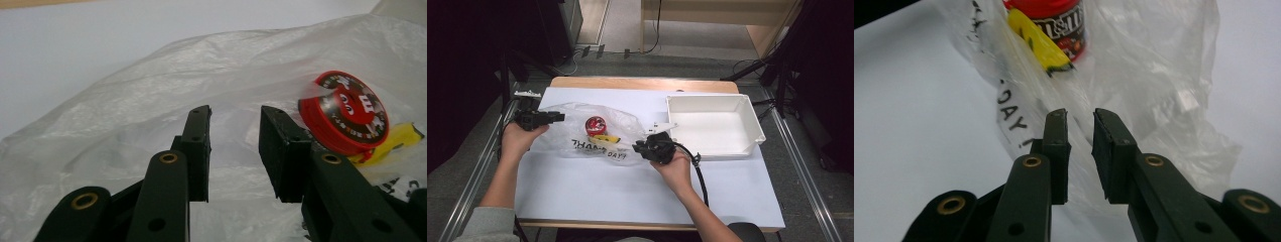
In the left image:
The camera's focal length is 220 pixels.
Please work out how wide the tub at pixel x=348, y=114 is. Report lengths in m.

~0.049 metres.

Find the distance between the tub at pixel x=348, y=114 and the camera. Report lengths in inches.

~5.9 inches.

